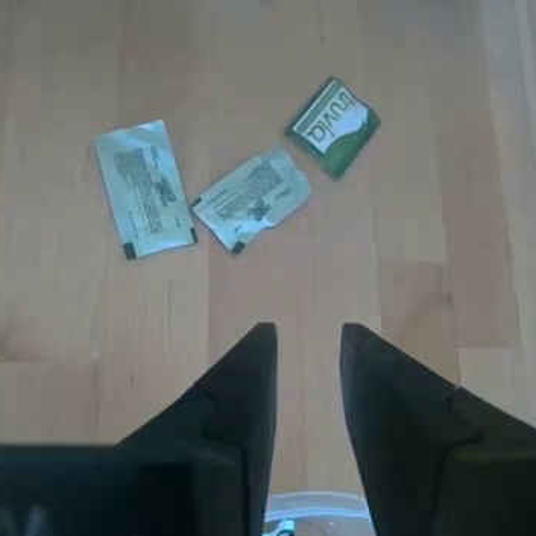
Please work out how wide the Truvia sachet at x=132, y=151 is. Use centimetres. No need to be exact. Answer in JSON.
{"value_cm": 3}
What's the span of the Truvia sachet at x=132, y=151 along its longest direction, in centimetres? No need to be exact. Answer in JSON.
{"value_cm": 6}
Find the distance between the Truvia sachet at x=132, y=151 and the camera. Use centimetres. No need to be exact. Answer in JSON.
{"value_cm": 23}
